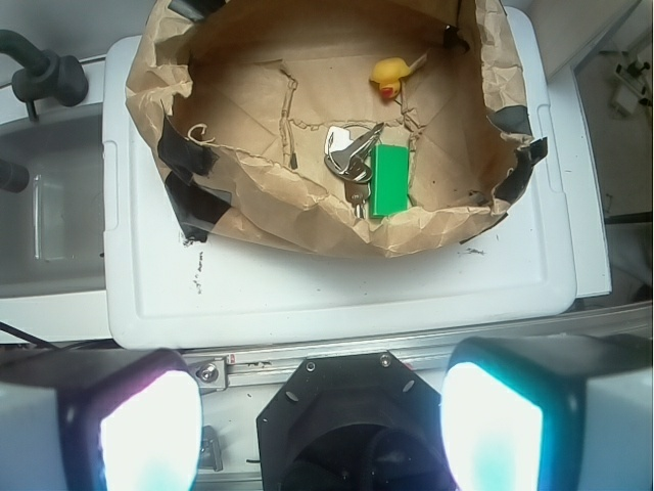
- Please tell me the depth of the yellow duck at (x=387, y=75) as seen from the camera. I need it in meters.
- 0.281 meters
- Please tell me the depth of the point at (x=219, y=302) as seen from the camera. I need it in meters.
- 0.291 meters
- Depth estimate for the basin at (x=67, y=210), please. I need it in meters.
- 0.317 meters
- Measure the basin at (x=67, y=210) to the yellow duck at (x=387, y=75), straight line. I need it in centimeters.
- 32.4 centimeters
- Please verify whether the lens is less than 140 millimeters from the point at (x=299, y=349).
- No
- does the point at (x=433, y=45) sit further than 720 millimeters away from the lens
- No
